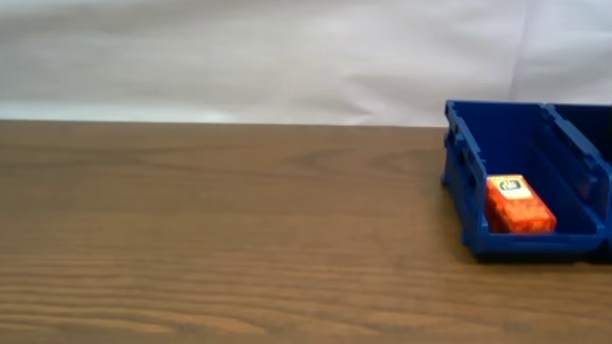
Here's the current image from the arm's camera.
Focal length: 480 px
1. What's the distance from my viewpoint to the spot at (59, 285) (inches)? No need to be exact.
14 in
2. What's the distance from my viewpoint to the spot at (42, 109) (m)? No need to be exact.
0.63 m
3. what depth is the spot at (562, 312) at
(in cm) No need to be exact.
32 cm
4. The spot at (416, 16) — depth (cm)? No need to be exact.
54 cm
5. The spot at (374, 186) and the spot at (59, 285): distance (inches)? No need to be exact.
11 in
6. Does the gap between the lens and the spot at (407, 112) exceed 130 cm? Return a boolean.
false
